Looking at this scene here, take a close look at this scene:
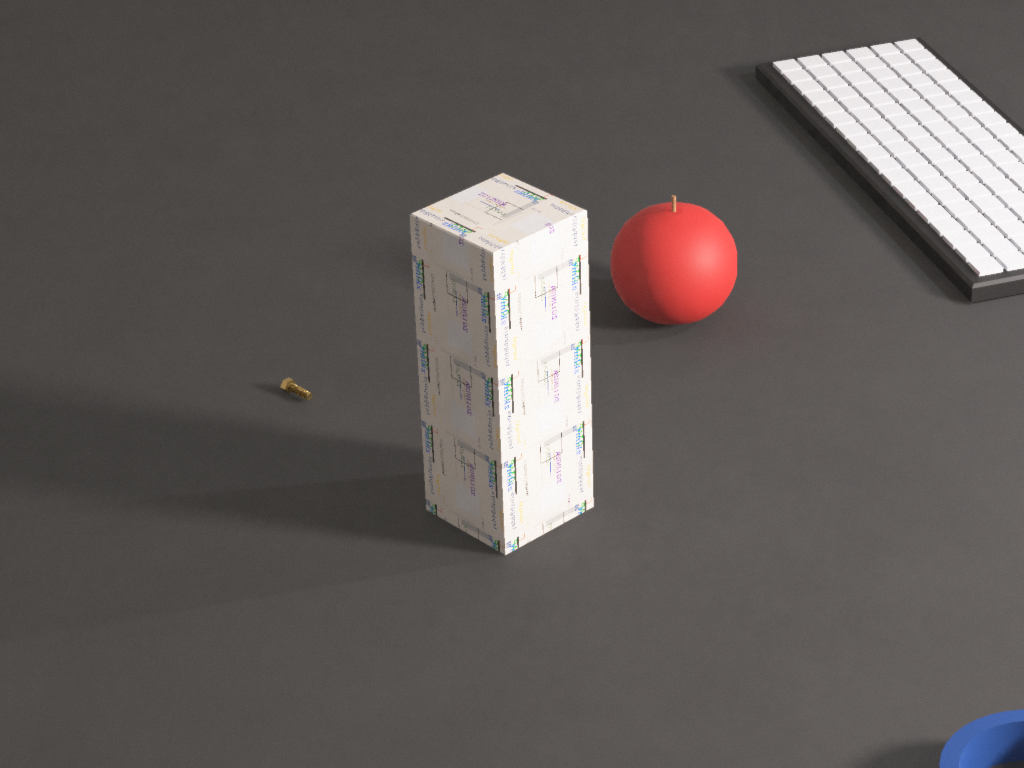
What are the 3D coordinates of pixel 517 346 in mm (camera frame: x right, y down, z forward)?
(3, -20, 1507)

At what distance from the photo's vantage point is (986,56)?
2.103 metres

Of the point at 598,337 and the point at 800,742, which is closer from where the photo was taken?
the point at 800,742

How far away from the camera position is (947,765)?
1356mm

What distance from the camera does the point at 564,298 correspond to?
1.519m

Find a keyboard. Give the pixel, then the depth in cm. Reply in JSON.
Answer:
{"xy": [919, 153], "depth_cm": 193.8}

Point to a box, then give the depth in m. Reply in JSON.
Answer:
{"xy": [504, 360], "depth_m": 1.503}

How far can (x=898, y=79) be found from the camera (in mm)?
2033

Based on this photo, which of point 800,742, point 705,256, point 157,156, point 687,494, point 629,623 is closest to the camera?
point 800,742

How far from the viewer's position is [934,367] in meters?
1.721

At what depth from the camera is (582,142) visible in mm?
2001

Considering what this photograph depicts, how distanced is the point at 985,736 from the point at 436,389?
0.359m

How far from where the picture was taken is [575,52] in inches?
83.98

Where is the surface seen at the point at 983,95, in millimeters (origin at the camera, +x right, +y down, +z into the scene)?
(330, -202, 2013)

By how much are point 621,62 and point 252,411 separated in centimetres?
53.7

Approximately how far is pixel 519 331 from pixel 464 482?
0.106 metres

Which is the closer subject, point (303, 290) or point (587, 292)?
point (587, 292)

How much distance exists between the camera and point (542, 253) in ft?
4.902

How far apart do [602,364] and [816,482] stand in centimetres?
18.1
